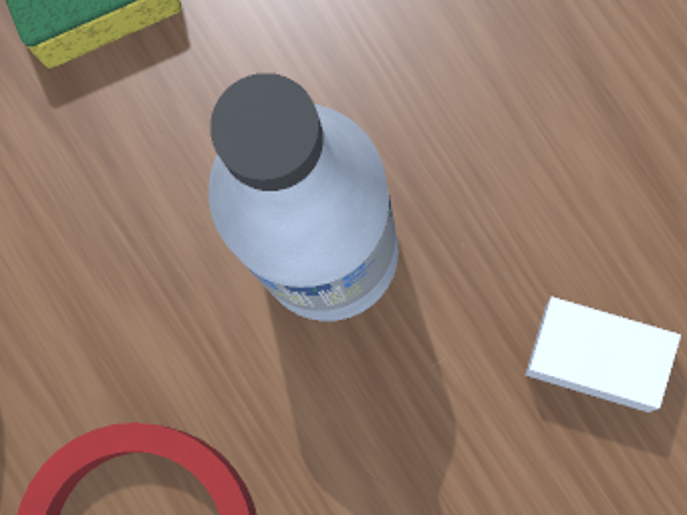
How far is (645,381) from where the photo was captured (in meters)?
0.59

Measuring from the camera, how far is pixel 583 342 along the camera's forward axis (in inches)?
23.49

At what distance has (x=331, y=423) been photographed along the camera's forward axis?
0.63 m

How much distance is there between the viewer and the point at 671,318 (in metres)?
0.63

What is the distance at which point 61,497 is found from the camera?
624 mm

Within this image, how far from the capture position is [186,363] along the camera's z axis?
640 millimetres
